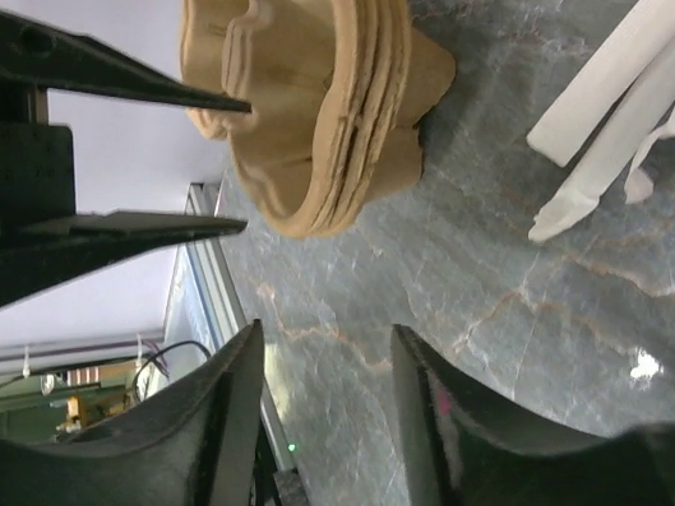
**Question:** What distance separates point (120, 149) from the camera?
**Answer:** 50.9 cm

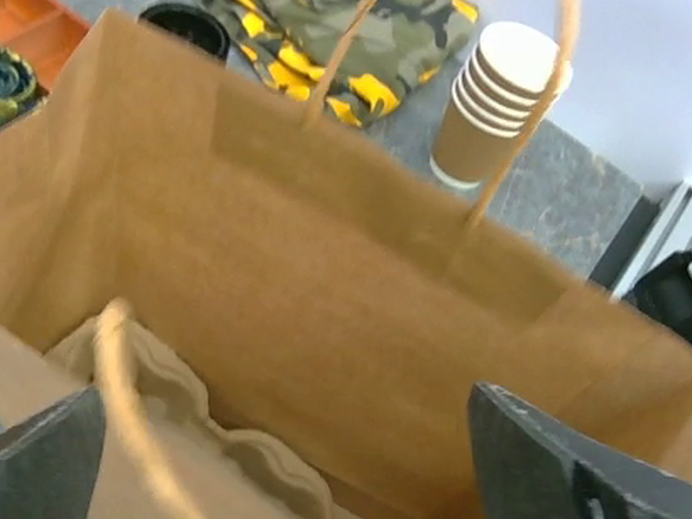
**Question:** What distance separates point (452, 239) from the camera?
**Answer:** 26.9 cm

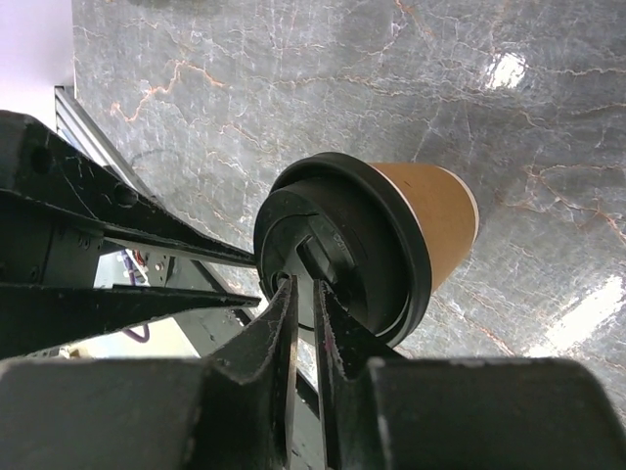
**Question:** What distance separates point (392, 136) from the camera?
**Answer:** 23.3 cm

